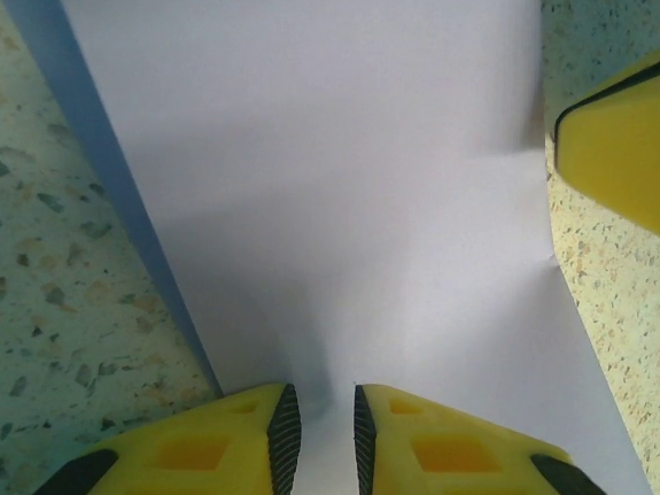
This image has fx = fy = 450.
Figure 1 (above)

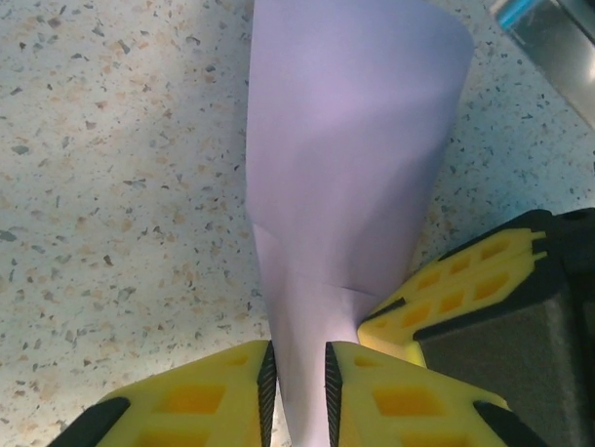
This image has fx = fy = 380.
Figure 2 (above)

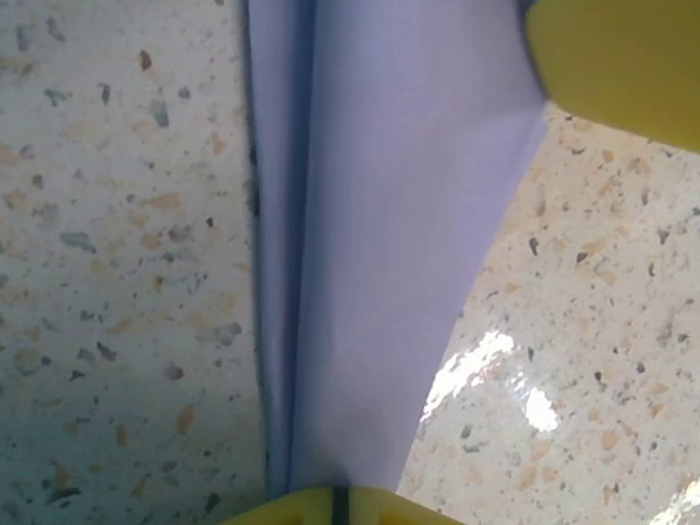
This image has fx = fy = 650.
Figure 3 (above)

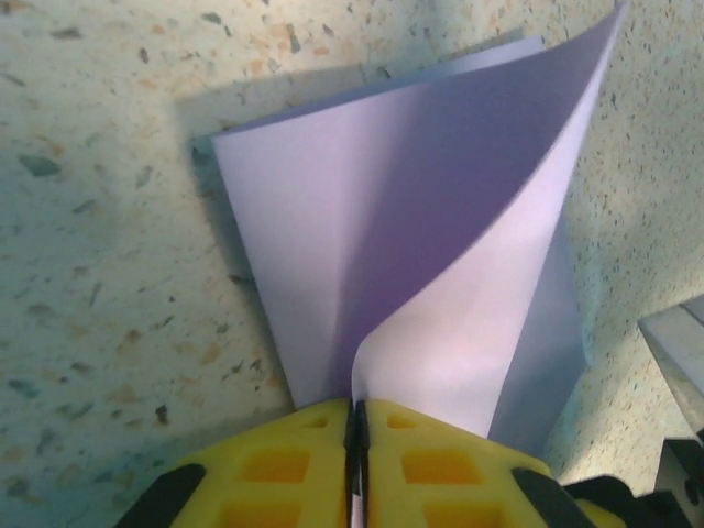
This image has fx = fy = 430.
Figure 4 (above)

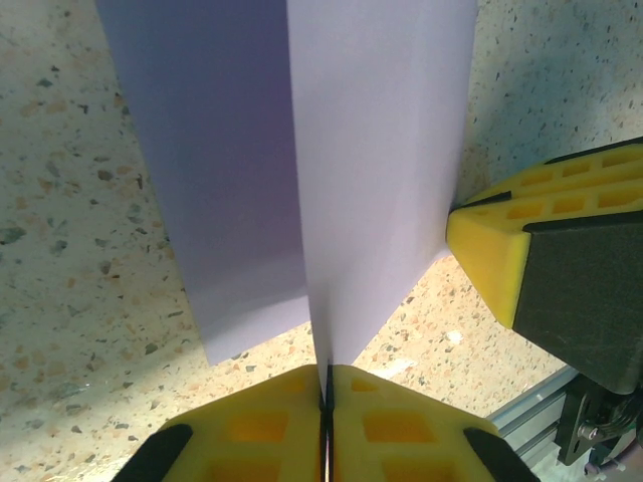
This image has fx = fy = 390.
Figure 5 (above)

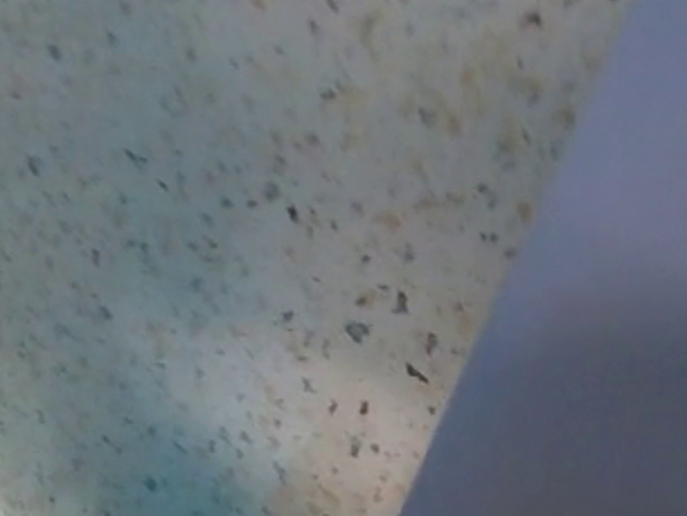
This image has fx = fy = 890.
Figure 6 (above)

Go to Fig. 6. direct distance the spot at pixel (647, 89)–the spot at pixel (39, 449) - 16.8 centimetres
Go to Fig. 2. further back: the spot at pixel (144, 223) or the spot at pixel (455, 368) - the spot at pixel (144, 223)
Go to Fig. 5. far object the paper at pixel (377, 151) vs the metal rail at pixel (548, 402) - the metal rail
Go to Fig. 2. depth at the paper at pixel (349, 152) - 13.8 centimetres
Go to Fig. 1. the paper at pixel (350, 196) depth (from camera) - 9.4 centimetres
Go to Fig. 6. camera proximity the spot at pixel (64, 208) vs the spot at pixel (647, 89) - the spot at pixel (647, 89)
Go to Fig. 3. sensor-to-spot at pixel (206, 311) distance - 8.7 centimetres
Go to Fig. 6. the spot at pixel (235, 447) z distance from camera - 15.6 centimetres
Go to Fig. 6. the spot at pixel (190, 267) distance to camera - 15.8 centimetres
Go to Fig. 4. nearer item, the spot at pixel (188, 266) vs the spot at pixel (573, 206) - the spot at pixel (188, 266)
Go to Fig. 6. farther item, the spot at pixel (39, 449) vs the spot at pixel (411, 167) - the spot at pixel (39, 449)
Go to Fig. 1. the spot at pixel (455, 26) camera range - 10.2 centimetres
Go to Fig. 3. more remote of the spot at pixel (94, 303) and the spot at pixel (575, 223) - the spot at pixel (575, 223)
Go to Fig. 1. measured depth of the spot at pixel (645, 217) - 8.3 centimetres
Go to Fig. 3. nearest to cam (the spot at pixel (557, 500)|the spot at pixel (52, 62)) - the spot at pixel (52, 62)
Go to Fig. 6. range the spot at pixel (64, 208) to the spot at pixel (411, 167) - 9.4 centimetres
